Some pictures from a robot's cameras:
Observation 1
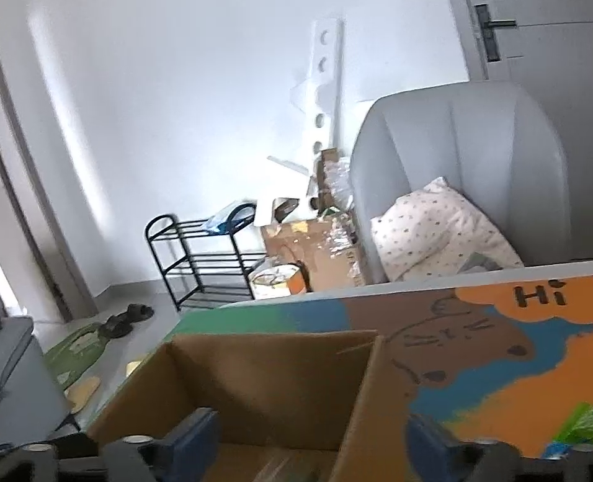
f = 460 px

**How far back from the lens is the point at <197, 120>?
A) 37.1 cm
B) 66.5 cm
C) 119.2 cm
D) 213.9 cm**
D

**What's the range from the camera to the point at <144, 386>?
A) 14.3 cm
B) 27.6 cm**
B

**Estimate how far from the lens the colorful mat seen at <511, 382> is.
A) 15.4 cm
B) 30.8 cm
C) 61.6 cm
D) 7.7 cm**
B

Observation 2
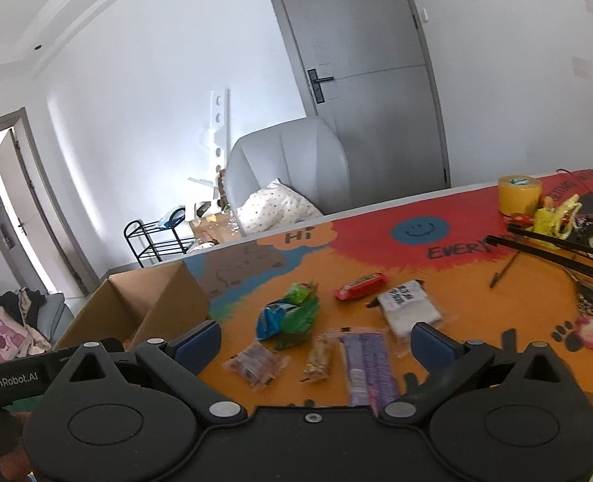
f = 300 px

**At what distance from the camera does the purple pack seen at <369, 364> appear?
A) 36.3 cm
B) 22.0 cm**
B

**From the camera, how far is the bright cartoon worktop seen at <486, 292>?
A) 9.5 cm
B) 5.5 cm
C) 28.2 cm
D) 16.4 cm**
C

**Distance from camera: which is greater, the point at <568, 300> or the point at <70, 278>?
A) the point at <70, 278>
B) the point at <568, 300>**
A

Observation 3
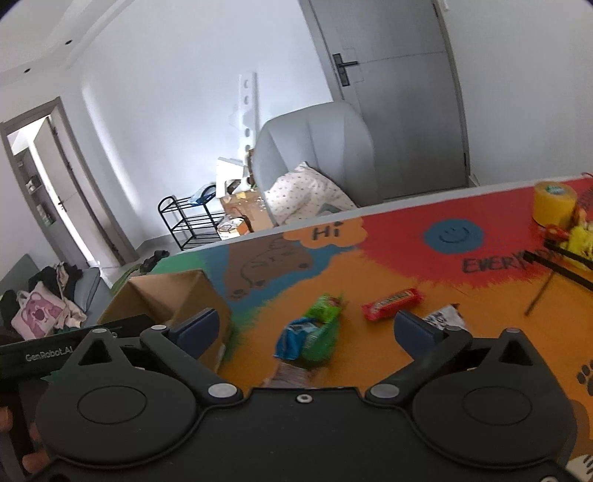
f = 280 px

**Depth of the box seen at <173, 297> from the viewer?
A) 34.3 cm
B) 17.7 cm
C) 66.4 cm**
A

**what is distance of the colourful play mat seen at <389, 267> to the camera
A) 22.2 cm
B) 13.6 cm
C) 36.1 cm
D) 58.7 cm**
C

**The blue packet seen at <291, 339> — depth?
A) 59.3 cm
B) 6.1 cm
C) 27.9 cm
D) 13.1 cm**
C

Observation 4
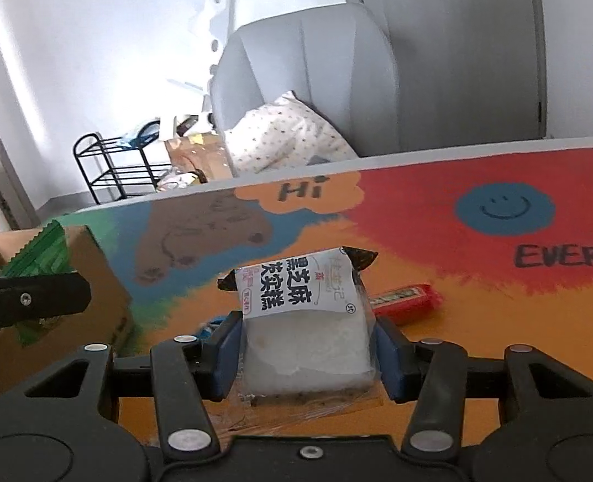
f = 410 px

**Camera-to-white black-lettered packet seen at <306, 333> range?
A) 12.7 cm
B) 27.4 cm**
A

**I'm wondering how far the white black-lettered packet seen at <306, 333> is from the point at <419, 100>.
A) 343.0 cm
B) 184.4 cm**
B

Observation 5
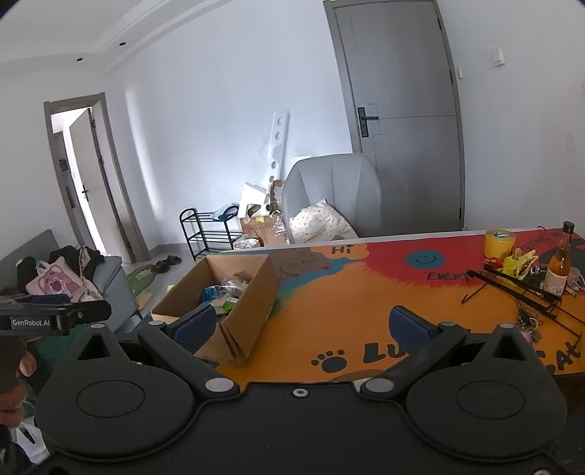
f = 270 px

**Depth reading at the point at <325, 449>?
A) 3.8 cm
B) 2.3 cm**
A

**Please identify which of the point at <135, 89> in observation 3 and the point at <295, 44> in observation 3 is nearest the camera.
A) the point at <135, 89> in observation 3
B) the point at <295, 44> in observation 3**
B

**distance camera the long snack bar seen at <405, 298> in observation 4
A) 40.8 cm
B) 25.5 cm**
B

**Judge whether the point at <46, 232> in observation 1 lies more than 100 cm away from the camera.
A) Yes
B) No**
A

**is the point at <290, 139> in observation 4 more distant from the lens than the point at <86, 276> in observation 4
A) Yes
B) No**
A

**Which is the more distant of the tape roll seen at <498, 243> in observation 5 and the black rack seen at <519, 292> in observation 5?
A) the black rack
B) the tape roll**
B

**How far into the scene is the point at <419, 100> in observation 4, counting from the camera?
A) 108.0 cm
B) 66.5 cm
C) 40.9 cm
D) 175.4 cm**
D

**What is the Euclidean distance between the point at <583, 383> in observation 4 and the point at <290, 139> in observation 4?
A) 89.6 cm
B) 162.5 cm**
A

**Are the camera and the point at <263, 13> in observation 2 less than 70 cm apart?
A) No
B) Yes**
A

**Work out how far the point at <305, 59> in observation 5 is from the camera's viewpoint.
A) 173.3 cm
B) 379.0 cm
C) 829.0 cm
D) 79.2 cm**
A

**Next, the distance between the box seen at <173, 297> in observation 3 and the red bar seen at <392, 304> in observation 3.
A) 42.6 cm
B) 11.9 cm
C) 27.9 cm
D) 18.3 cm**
C

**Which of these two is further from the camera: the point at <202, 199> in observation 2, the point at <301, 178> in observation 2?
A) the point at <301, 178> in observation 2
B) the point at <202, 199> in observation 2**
B

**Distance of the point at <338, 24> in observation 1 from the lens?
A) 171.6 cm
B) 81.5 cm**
A

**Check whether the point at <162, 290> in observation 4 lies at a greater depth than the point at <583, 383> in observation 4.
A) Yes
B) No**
A

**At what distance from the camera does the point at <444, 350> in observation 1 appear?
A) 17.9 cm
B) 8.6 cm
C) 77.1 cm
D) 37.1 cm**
D

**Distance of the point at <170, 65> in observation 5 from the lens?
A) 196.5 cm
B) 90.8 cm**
A

